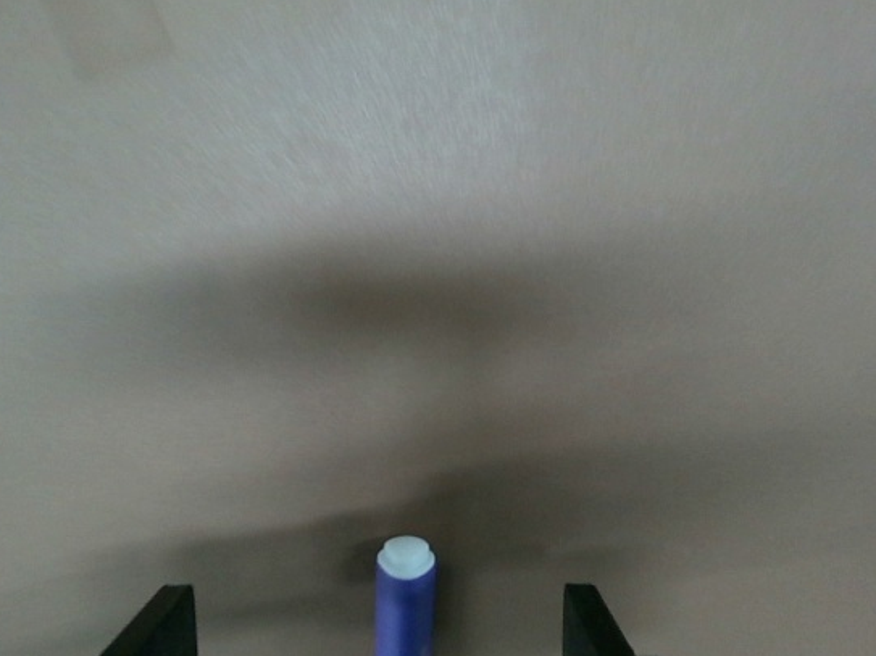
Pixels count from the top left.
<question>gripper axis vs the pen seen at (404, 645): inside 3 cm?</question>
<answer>yes</answer>
